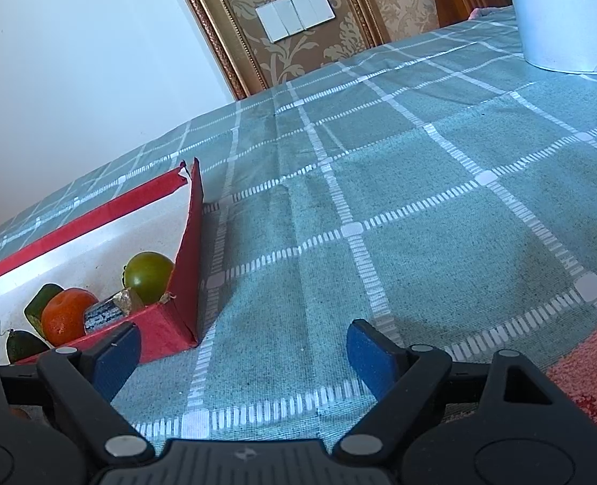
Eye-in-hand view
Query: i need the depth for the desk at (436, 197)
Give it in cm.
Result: 22.7 cm
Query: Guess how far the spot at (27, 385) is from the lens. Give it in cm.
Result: 7.4 cm
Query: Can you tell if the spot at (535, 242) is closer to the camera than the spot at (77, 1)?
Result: yes
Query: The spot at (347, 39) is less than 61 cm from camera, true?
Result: no
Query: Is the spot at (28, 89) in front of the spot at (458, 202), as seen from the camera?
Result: no
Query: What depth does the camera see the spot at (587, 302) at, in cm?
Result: 13.1 cm
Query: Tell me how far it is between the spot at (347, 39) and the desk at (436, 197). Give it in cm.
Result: 78.5 cm
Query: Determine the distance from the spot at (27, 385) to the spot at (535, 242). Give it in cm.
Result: 20.3 cm
